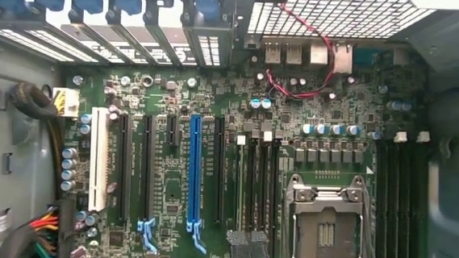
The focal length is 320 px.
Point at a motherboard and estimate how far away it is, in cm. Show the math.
Location: (186, 157)
Endpoints: (63, 185), (378, 166)
Apparent size = sqrt((378 - 63)^2 + (185 - 166)^2) = 316 px
Real size ≈ 27.5 cm
Distance from the camera = focal length * real size / apparent size = 320 * 27.5 / 316 = 27.8 cm
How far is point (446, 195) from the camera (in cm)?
26.5
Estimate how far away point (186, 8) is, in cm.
17.1
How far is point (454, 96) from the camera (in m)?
0.250
